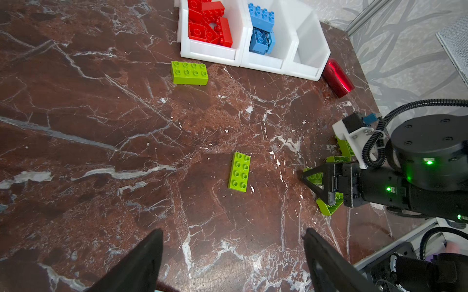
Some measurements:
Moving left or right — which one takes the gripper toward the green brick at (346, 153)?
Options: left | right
right
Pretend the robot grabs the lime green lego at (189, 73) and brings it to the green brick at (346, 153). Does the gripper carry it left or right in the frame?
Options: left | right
right
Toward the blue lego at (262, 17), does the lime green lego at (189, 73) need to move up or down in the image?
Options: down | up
up
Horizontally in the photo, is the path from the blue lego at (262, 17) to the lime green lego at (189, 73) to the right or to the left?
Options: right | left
left
